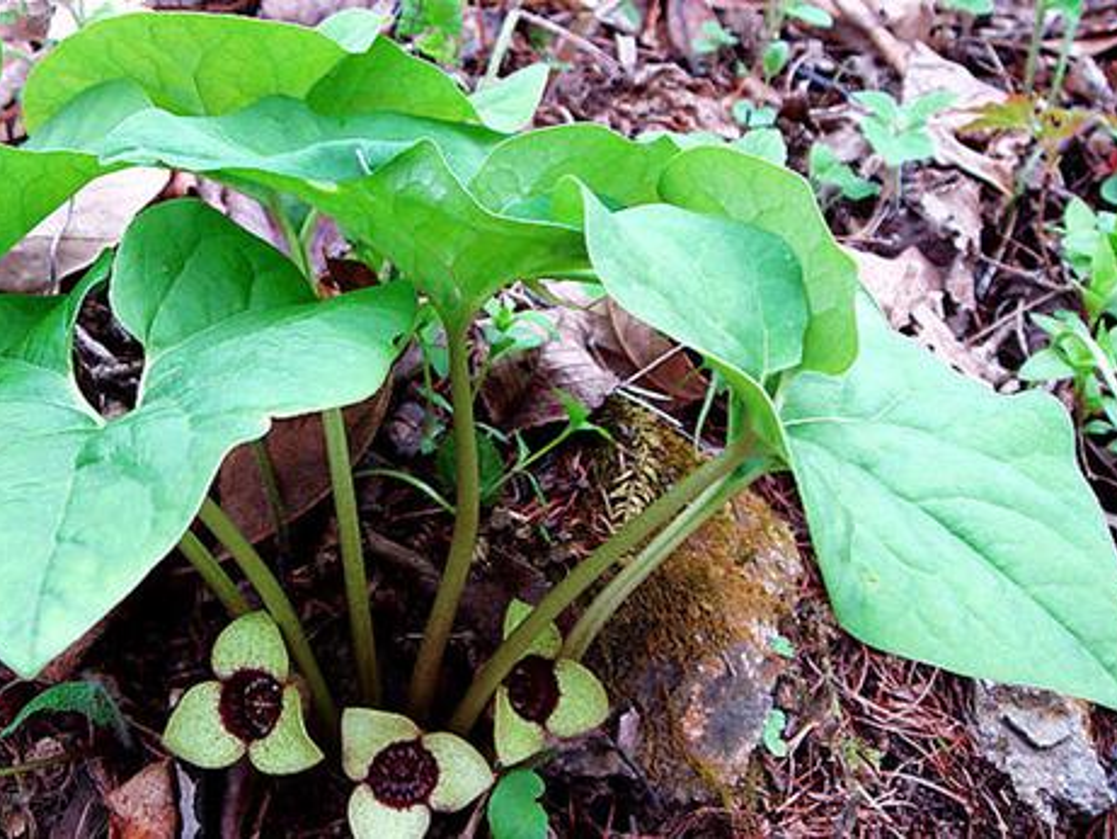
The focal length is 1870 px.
- true distance the thick green stem at (461, 517) to the fallen leaf at (76, 231) (centimetres): 10.9
- distance from the large green leaf at (35, 447) to the spot at pixel (299, 461) (centimetres): 9.5
- lens-to-rock at (694, 624) distance (centimetres): 34.3
- depth reading for the thick green stem at (461, 517) (centimetres): 30.8
- measured distance the rock at (694, 624) to the clump of leaves at (1103, 323) (centimetres): 12.7
